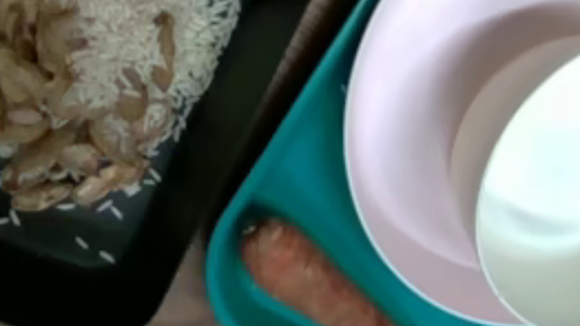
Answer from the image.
pixel column 432, row 98 camera depth	28 centimetres
pixel column 140, row 45 / pixel column 432, row 98 distance	12 centimetres
pixel column 18, row 249 depth from viewpoint	27 centimetres
depth to pixel column 169, row 178	27 centimetres
